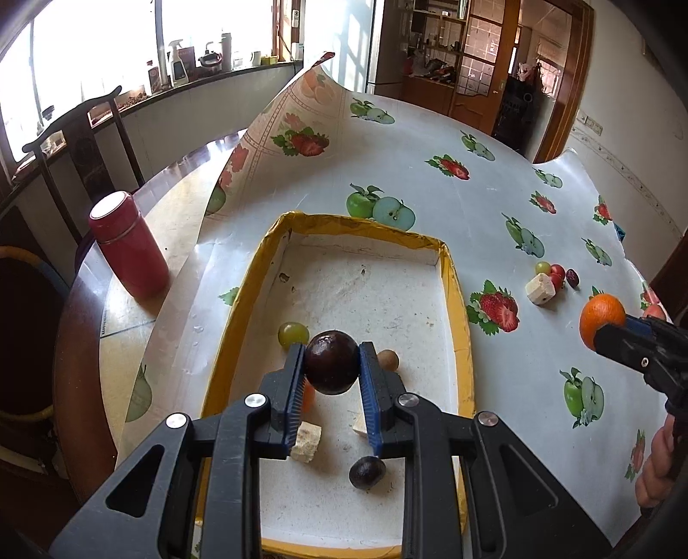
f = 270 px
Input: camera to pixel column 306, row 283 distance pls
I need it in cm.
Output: Roughly 27.1 cm
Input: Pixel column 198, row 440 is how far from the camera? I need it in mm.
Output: Roughly 62 mm
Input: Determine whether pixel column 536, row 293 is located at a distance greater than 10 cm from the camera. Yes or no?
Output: Yes
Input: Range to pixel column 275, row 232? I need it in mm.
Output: Roughly 255 mm
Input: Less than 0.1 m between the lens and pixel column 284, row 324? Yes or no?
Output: No
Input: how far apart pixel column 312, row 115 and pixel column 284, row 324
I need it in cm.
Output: Roughly 37.5 cm
